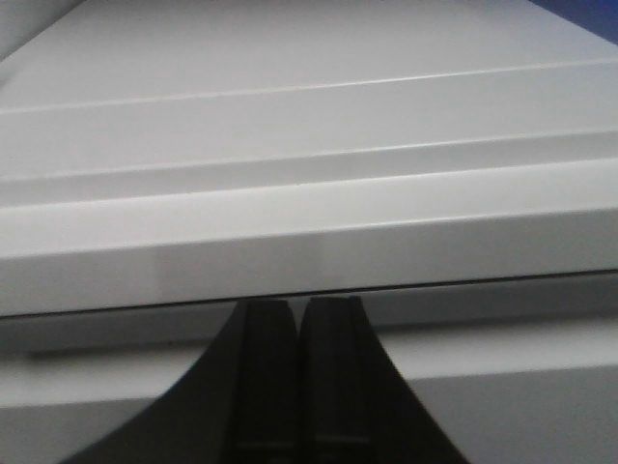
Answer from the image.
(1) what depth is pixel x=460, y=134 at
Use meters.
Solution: 0.155 m
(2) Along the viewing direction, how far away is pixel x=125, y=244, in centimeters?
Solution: 12.2 cm
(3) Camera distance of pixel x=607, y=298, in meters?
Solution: 0.137 m
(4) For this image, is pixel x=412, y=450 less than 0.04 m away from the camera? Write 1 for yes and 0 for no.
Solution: 0
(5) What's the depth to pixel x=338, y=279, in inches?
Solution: 5.1 in
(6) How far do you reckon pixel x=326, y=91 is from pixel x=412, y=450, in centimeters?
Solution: 15.5 cm
